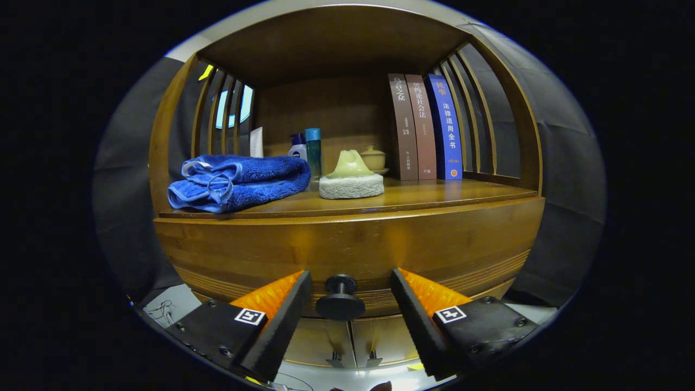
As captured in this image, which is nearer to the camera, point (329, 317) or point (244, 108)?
point (329, 317)

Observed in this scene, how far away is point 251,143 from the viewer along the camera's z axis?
0.382 m

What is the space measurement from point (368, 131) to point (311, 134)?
0.548 ft

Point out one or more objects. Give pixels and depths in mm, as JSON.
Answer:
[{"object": "taller teal bottle", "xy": [314, 152], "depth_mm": 389}, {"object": "white tube", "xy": [257, 142], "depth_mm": 375}, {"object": "cream lidded cup", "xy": [374, 159], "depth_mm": 375}, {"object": "blue book", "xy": [445, 127], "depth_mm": 279}, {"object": "folded blue terry towel", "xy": [238, 181], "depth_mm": 162}]

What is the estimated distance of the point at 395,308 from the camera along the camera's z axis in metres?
0.139

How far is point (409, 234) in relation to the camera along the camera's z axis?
12.9 cm

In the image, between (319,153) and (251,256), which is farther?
(319,153)

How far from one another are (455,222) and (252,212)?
176 millimetres

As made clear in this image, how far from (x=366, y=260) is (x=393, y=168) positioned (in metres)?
0.305

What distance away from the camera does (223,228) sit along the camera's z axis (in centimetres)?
12.7

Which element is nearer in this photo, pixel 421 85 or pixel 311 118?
pixel 421 85

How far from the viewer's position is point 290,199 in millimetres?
199

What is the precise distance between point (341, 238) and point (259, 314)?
8.3 centimetres

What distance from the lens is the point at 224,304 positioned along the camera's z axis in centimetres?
6.3

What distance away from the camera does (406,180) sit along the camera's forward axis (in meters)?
0.324

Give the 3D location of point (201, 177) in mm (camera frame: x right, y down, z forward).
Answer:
(-188, -36, 161)

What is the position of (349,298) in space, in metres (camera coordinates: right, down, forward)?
(-0.001, 0.074, 0.103)

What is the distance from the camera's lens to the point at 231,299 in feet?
0.465
